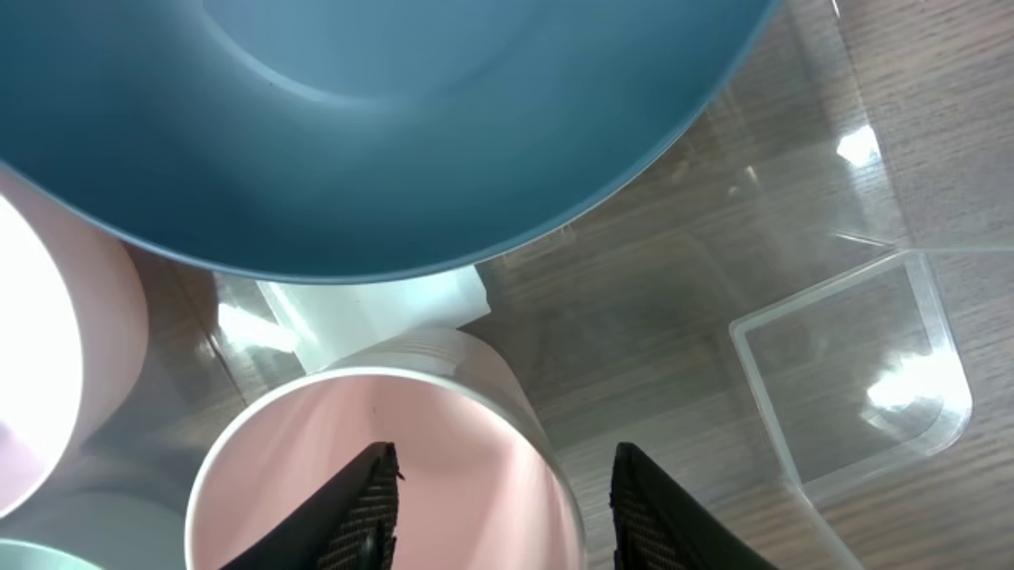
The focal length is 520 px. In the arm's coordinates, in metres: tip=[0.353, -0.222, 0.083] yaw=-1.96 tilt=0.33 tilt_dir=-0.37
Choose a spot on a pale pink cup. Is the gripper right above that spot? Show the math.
Pale pink cup: pixel (72, 298)
Going straight down, the gripper lands at: (507, 348)
Offset right in the image: about -0.117 m
Offset up in the image: about 0.024 m
Image right, in the arm's axes = (cos(yaw), sin(yaw)) = (cos(-1.96), sin(-1.96)) = (-0.379, -0.925)
Image up, in the arm's axes = (-sin(yaw), cos(yaw)) = (0.925, -0.379)
Move = offset right * image right + offset up * image up = -0.117 * (-0.379, -0.925) + 0.024 * (0.925, -0.379) = (0.067, 0.099) m
Target = tip + move = (0.353, -0.222) + (0.067, 0.099) = (0.420, -0.123) m
Distance to move = sqrt(0.067^2 + 0.099^2) = 0.120 m
Lined up (within 0.02 m)? 0.120 >= 0.02, so no
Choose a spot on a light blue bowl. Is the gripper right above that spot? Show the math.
Light blue bowl: pixel (319, 141)
Going straight down, the gripper lands at: (507, 348)
Offset right in the image: about -0.055 m
Offset up in the image: about 0.068 m
Image right, in the arm's axes = (cos(yaw), sin(yaw)) = (cos(-1.96), sin(-1.96)) = (-0.379, -0.925)
Image up, in the arm's axes = (-sin(yaw), cos(yaw)) = (0.925, -0.379)
Move = offset right * image right + offset up * image up = -0.055 * (-0.379, -0.925) + 0.068 * (0.925, -0.379) = (0.084, 0.025) m
Target = tip + move = (0.353, -0.222) + (0.084, 0.025) = (0.437, -0.197) m
Distance to move = sqrt(0.084^2 + 0.025^2) = 0.088 m
Lined up (within 0.02 m)? 0.088 >= 0.02, so no
